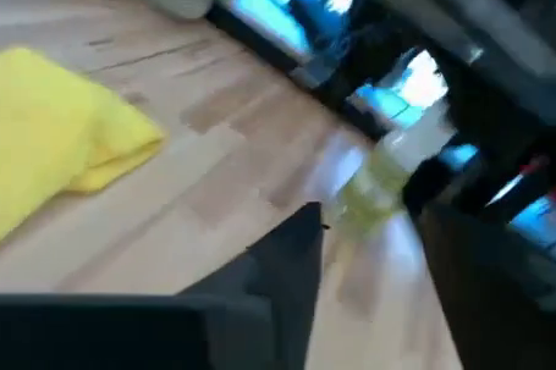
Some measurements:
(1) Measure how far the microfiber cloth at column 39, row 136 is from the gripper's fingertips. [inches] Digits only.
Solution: 11.2
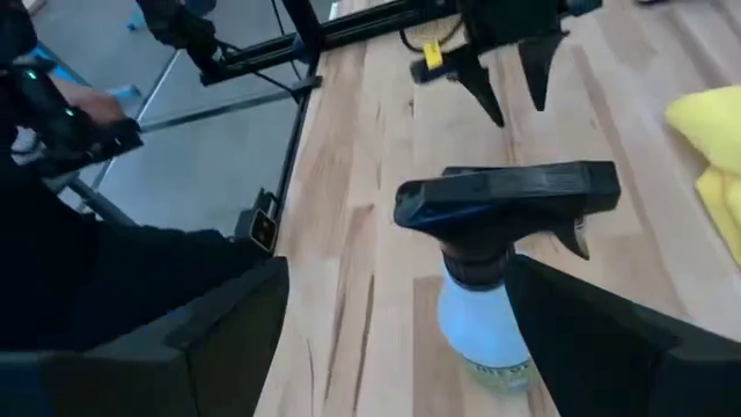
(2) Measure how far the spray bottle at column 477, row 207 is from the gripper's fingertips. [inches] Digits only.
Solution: 1.8
